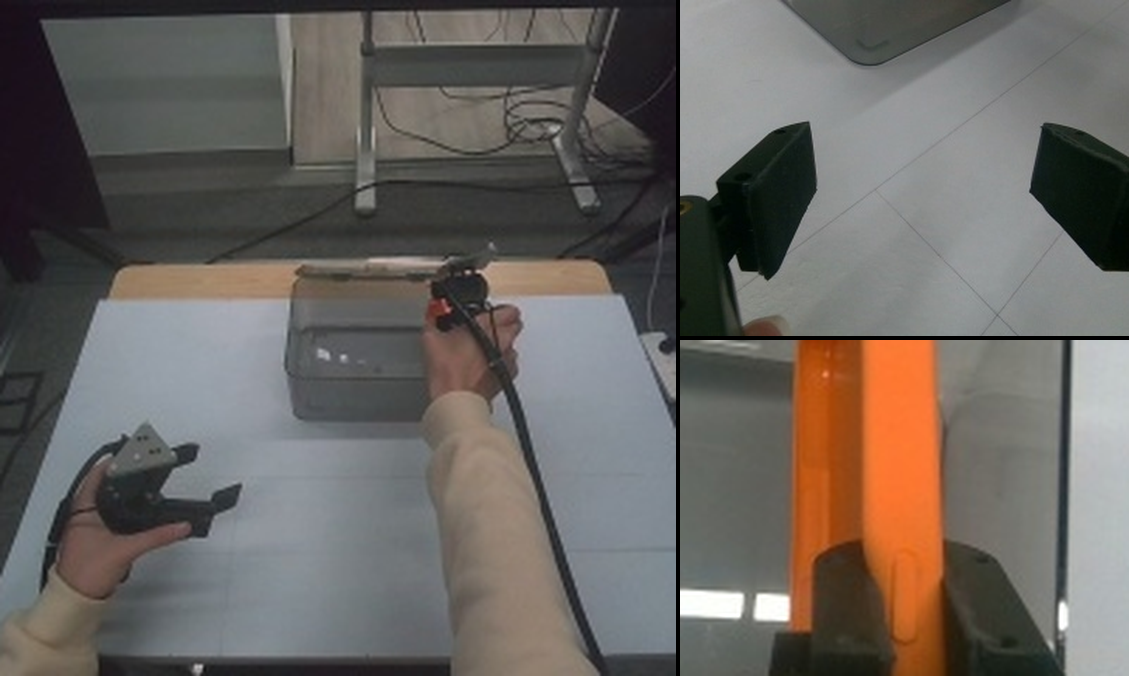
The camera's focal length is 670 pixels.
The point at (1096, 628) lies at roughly 20.2 cm from the camera.
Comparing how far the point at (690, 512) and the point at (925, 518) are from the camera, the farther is the point at (690, 512).
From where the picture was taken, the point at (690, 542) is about 19.0 cm away.
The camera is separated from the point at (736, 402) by 20.8 cm.
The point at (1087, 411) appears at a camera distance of 22.7 cm.
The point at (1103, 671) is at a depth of 19.8 cm.
